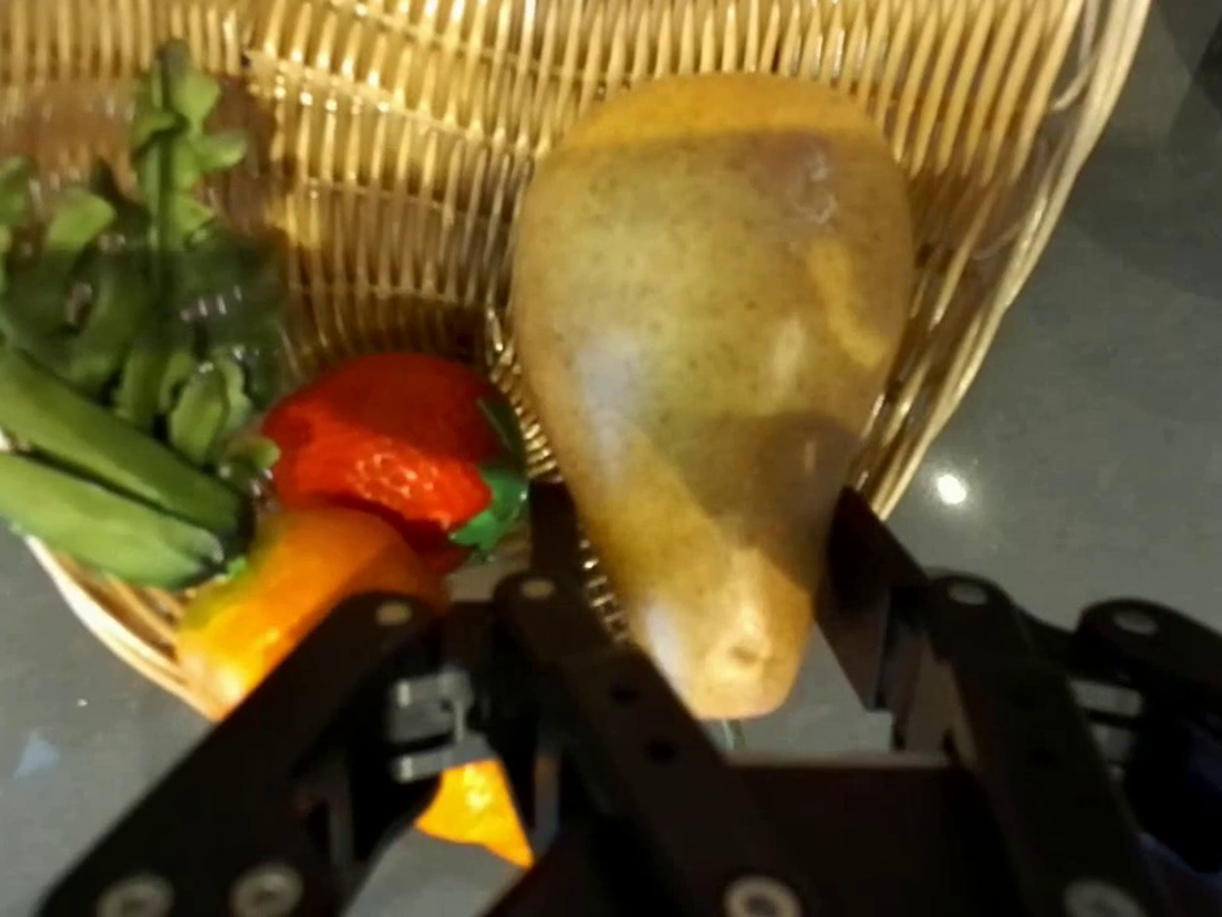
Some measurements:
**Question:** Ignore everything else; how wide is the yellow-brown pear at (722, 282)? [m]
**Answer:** 0.055 m

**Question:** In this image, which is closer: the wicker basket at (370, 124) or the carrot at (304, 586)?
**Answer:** the carrot

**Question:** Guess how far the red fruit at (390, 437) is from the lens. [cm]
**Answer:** 16.3 cm

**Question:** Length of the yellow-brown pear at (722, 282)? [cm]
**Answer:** 8.0 cm

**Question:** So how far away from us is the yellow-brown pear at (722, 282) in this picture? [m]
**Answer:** 0.130 m

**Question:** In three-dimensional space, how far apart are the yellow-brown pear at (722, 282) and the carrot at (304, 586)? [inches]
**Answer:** 2.9 in

